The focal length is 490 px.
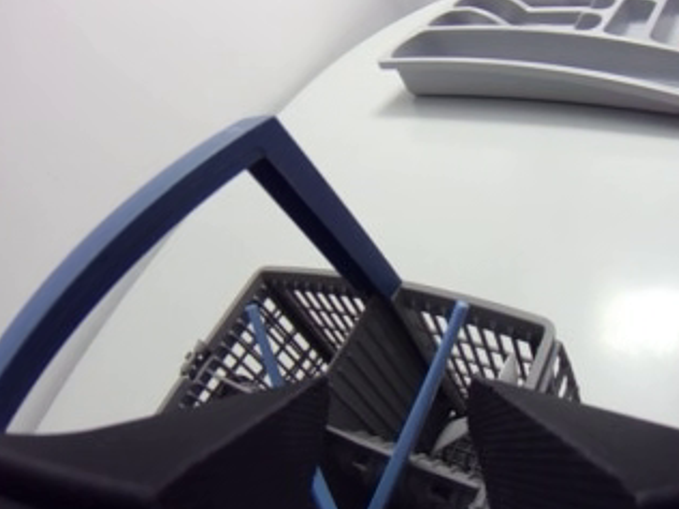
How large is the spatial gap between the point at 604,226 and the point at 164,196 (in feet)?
0.979

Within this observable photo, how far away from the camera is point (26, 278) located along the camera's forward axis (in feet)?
1.534

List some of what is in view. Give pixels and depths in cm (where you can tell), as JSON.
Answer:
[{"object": "blue-handled utensil", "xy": [435, 374]}, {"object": "carry handle", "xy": [140, 237], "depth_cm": 10.9}, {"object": "cutlery basket", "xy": [516, 353], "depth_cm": 16.7}]

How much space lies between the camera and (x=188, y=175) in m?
0.116

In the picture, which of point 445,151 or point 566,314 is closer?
point 566,314

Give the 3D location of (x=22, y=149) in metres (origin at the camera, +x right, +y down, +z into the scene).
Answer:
(-0.355, -0.116, 0.449)

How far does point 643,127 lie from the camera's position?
1.155 ft

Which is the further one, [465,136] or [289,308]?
[465,136]

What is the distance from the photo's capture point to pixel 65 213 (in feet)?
1.648

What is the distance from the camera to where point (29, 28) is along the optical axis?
1.399 feet

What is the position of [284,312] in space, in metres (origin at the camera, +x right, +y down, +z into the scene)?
(-0.028, 0.030, 0.248)

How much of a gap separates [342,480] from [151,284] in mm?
415

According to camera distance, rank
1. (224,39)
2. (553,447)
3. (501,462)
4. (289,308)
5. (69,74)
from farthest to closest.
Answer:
(224,39) → (69,74) → (289,308) → (501,462) → (553,447)

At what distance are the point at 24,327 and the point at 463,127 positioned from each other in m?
0.447

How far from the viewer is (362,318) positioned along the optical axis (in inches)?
7.35

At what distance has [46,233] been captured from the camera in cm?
48.4

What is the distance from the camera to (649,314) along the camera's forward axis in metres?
0.245

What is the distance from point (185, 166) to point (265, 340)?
11.2cm
